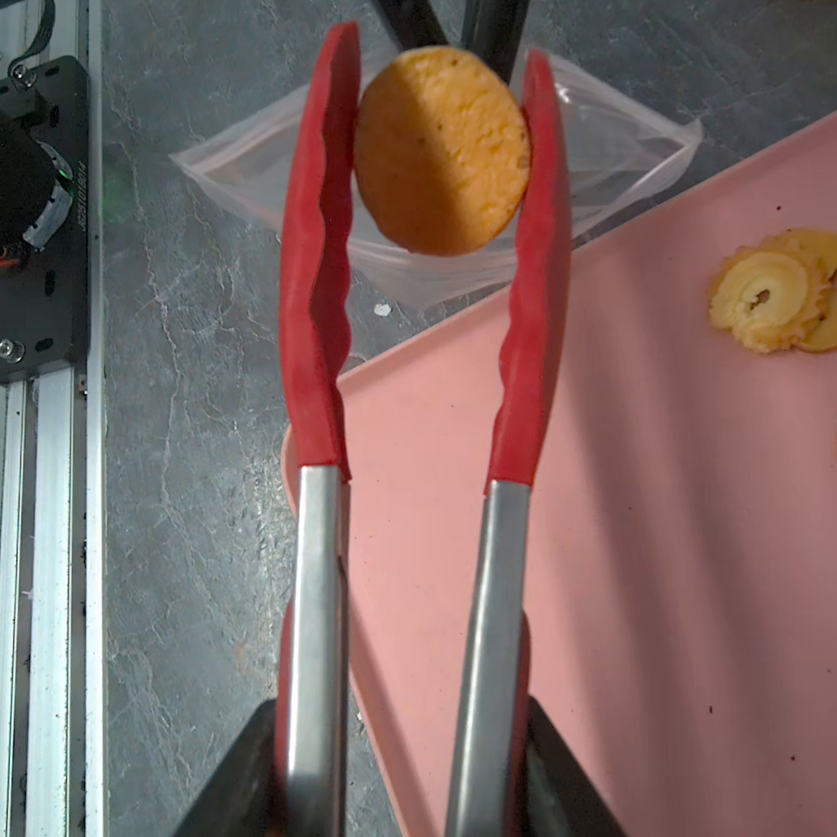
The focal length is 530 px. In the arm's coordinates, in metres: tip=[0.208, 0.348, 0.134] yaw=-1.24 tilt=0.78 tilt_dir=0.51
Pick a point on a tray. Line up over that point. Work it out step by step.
Tray: pixel (681, 634)
Spot straight below the gripper: (457, 675)
Gap right in the picture ~ 0.082 m
Gap up in the picture ~ 0.015 m
Picture right, in the arm's axes = (cos(yaw), sin(yaw)) = (cos(-1.24), sin(-1.24)) = (0.325, -0.946)
Picture up, in the arm's axes = (-sin(yaw), cos(yaw)) = (0.946, 0.325)
Move = gap right * picture right + gap up * picture up = 0.082 * (0.325, -0.946) + 0.015 * (0.946, 0.325) = (0.041, -0.073) m
Goal = tip + move = (0.208, 0.348) + (0.041, -0.073) = (0.249, 0.275) m
Length of the move = sqrt(0.041**2 + (-0.073)**2) = 0.084 m
Lined up already (within 0.02 m)? 0.084 >= 0.02, so no
